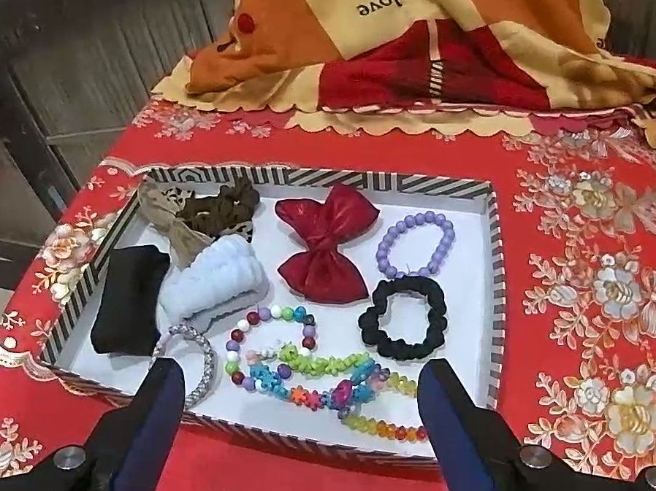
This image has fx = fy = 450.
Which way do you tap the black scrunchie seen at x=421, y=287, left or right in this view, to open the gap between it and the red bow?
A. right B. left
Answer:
A.
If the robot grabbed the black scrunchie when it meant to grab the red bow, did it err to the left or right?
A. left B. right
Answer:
B.
